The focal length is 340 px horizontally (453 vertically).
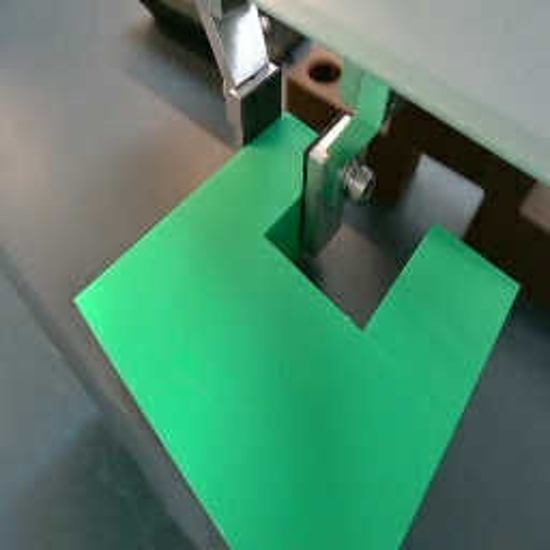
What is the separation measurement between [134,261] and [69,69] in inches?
7.65

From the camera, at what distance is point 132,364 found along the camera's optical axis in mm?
101

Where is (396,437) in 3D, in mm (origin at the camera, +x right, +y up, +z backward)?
(34, -33, -90)

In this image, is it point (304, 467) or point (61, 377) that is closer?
point (304, 467)

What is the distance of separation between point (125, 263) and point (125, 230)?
64 millimetres

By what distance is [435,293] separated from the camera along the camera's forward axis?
4.30 inches

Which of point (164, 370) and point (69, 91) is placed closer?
point (164, 370)

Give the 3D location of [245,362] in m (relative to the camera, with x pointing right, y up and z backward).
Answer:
(-0.007, -0.020, -0.100)

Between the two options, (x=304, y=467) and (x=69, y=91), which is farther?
(x=69, y=91)

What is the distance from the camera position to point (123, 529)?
0.329ft

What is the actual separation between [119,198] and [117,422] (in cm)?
9.5

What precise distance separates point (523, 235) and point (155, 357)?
5.81 inches

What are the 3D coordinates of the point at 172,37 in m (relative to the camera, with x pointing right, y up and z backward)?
(-0.075, 0.139, -0.260)

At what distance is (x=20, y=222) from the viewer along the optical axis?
0.179 metres

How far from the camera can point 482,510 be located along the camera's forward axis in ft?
0.379

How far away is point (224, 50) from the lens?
12.5 centimetres

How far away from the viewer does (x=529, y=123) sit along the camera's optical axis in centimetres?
5.8

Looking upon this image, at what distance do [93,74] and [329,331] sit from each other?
0.770 ft

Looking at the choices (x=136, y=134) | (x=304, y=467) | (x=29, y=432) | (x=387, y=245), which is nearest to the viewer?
(x=304, y=467)

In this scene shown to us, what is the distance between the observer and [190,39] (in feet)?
0.846

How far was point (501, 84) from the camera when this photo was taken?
0.190ft

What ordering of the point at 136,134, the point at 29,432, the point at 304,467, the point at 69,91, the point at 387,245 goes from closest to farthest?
the point at 304,467, the point at 29,432, the point at 387,245, the point at 136,134, the point at 69,91

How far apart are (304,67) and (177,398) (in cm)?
14.9
